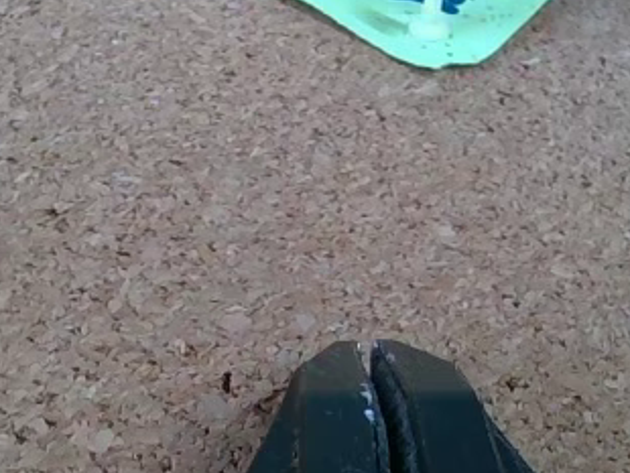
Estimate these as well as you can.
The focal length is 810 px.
depth at pixel (385,443): 3 inches
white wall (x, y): not in view
